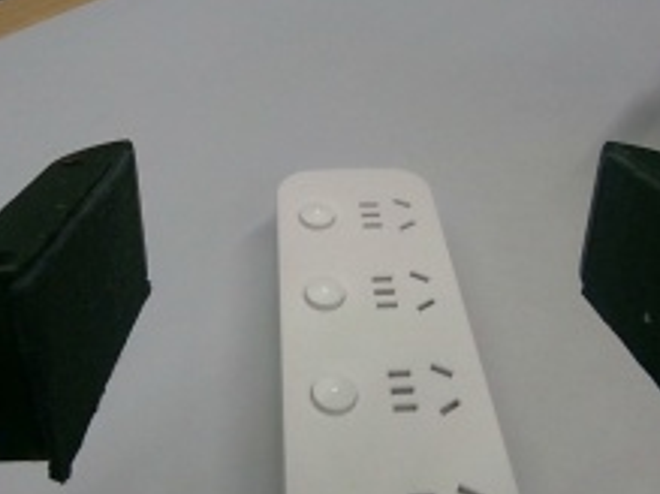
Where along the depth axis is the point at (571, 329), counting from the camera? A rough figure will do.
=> I'd say 27 centimeters.
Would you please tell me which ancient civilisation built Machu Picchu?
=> The Inca.
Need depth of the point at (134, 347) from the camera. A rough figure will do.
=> 26 centimeters from the camera.
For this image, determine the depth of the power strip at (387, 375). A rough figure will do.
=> The camera is 22 centimeters from the power strip at (387, 375).
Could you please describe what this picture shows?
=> A white power strip with round buttons and slotted sockets lies on a pale grey surface, between two dark gripper fingers at the sides of the view.
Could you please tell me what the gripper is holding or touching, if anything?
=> Nothing; it is open.
